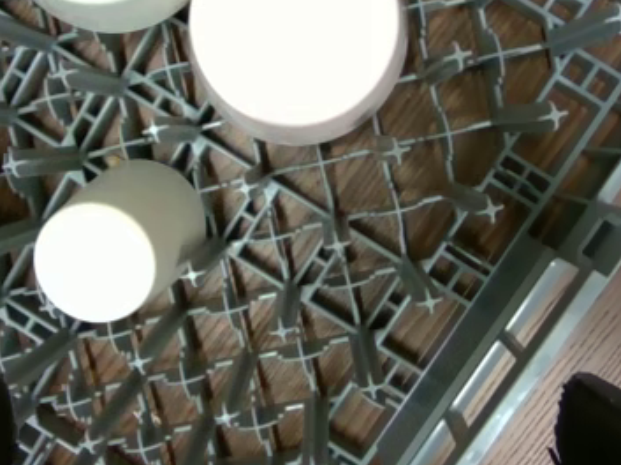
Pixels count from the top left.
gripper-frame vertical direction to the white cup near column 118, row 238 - down
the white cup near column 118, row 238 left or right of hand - left
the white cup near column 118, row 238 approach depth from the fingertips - 15.3 cm
